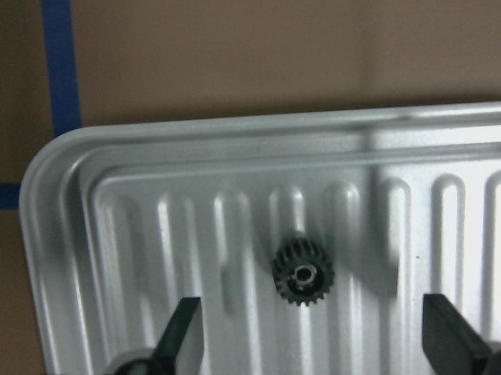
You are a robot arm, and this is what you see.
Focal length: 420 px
Aiming the tool tip at the bearing gear seen at x=302, y=275 without moving forward requires 0.3 centimeters to the left and 1.5 centimeters up.
The lateral offset of the metal tray seen at x=47, y=214 from the gripper fingertips is 9.7 centimeters to the left.
Aligning the fingers with the metal tray seen at x=47, y=214, as seen in the wrist camera, takes a vertical move of 3.8 centimeters up.
